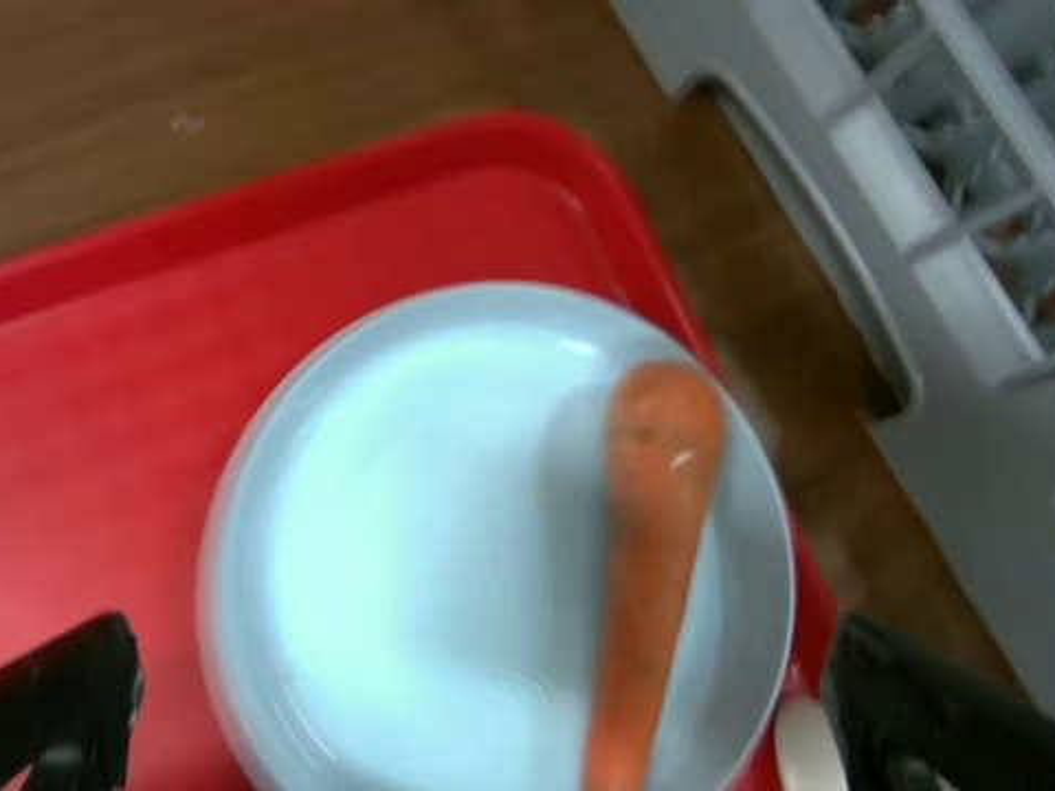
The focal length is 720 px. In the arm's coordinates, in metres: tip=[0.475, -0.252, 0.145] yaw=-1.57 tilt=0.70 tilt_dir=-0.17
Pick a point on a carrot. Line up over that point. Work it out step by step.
Carrot: pixel (664, 409)
Spot straight below the gripper: (420, 599)
Offset right in the image ≈ 0.072 m
Offset up in the image ≈ 0.059 m
Image right, in the arm's axes = (cos(yaw), sin(yaw)) = (cos(-1.57), sin(-1.57)) = (0.001, -1.000)
Image up, in the arm's axes = (-sin(yaw), cos(yaw)) = (1.000, 0.001)
Move = offset right × image right + offset up × image up = 0.072 × (0.001, -1.000) + 0.059 × (1.000, 0.001) = (0.059, -0.072) m
Target = tip + move = (0.475, -0.252) + (0.059, -0.072) = (0.534, -0.324) m
Distance to move = √(0.059² + (-0.072)²) = 0.093 m
Lined up before moving (within 0.02 m)? 0.093 ≥ 0.02, so no
